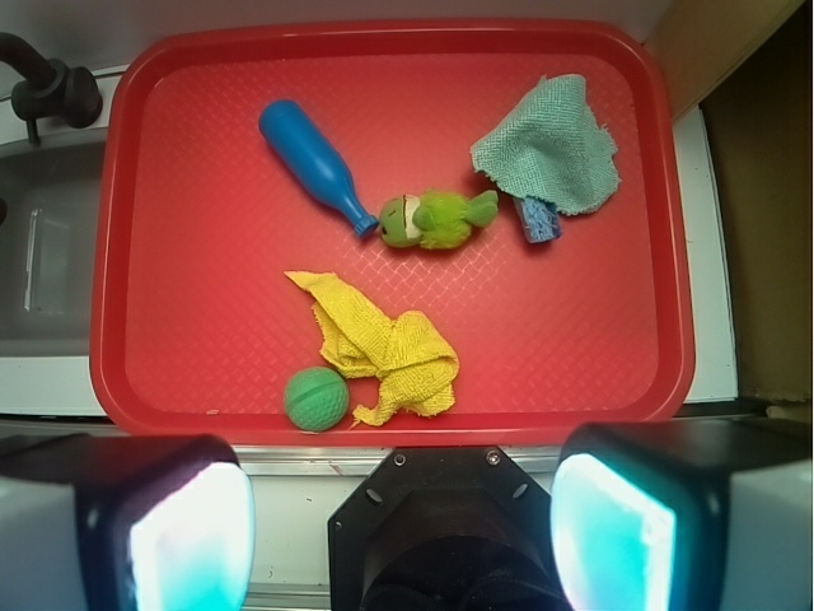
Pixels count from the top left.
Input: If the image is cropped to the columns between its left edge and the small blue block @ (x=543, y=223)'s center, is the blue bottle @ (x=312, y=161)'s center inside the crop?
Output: yes
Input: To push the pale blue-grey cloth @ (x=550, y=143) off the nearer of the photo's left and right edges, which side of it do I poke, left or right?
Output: left
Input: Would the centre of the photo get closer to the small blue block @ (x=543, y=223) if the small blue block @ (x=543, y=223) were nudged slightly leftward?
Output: yes
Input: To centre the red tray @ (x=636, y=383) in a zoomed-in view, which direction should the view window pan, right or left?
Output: right
